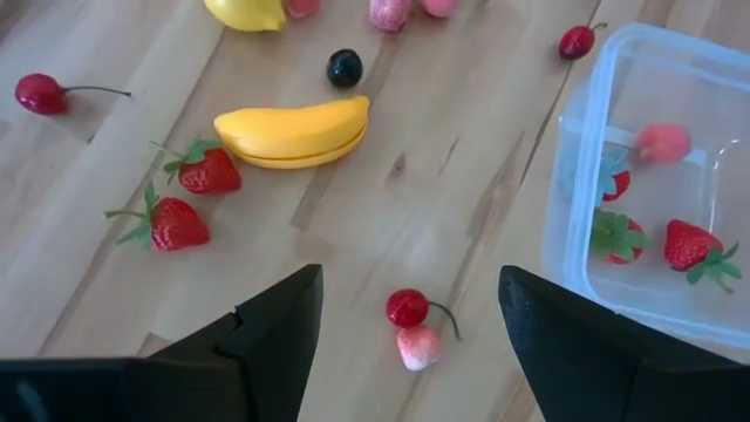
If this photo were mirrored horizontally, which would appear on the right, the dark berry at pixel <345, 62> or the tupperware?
The dark berry.
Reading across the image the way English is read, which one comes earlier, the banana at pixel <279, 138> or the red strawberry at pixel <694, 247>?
The banana.
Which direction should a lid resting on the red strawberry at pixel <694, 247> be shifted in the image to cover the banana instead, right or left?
Left.
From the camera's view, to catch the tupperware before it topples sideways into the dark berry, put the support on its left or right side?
Left.
